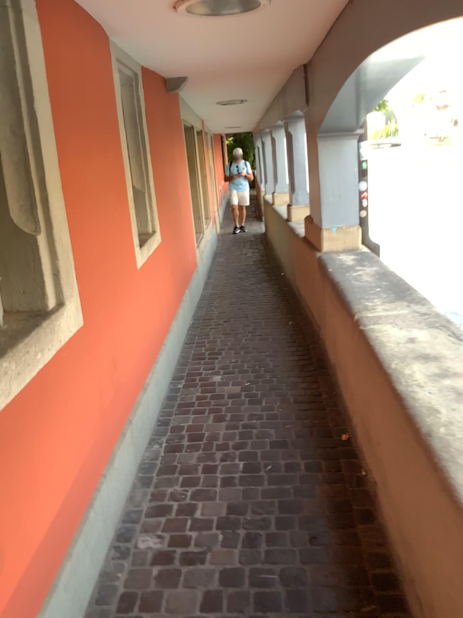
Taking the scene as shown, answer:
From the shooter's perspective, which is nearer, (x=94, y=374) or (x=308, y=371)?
(x=94, y=374)

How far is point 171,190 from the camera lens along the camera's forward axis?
427 centimetres

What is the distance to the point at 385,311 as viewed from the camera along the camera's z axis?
2.45 m

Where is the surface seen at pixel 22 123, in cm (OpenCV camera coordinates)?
(-66, -57, 159)

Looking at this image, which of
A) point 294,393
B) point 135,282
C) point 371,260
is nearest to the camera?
point 135,282

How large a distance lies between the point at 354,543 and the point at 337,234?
8.38ft

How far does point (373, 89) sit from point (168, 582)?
238 cm

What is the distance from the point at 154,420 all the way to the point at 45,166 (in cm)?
163

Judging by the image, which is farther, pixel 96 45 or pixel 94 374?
pixel 96 45

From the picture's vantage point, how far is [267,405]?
10.0 feet

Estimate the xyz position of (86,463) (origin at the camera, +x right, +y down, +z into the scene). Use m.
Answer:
(-0.54, 0.57, 1.87)

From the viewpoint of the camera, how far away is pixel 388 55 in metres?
1.95

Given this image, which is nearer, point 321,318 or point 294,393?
point 294,393

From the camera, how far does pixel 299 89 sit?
4266 mm

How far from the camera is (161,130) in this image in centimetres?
403

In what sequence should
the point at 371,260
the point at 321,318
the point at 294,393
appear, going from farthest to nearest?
1. the point at 321,318
2. the point at 371,260
3. the point at 294,393

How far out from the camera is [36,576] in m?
1.42

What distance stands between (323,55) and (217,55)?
26.7 inches

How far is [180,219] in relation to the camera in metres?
4.68

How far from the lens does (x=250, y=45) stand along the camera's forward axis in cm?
295

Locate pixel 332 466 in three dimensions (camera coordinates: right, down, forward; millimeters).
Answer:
(476, 752, 2414)

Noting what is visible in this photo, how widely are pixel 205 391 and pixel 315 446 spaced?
96 cm

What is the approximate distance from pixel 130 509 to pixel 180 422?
771 mm
